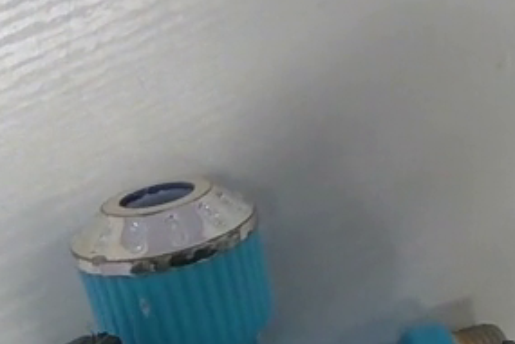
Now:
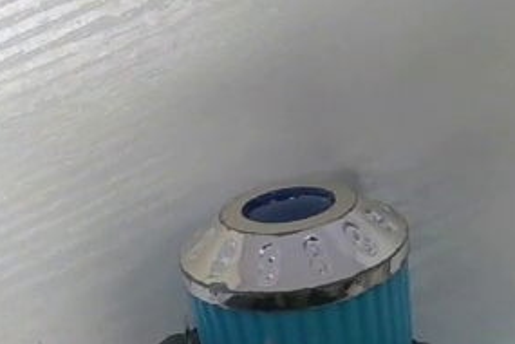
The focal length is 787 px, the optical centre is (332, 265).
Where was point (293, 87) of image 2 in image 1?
[197, 81]
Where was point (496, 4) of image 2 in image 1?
[364, 13]
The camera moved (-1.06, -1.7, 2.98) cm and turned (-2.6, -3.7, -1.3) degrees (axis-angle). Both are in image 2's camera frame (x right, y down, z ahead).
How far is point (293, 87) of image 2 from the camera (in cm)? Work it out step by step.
In image 1: (197, 81)
Lens distortion: small
Corrected for the turn = (197, 81) rotated by (2.6, 3.7, 1.3) degrees = (252, 42)
Shift in y = 42 - 87 = -45 px
Pixels from centre = 42 - 265 = -223 px
Depth = (focal length * move down - pixels from centre * move ahead) / shift = (787 * (-1.7) - (-223) * 2.98) / (-45) = (-1337.9 - (-664.54)) / (-45) = -673.36 / (-45) = 15.0 cm
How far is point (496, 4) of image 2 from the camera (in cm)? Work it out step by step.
In image 1: (364, 13)
Lens distortion: small
Corrected for the turn = (364, 13) rotated by (2.6, 3.7, 1.3) degrees = (422, -27)
Shift in x = 422 - 496 = -74 px
Pixels from centre = 422 - 332 = 90 px
Depth = (focal length * move right - pixels from centre * move ahead) / shift = (787 * (-1.06) - 90 * 2.98) / (-74) = (-834.22 - 268.2) / (-74) = -1102.42 / (-74) = 14.9 cm
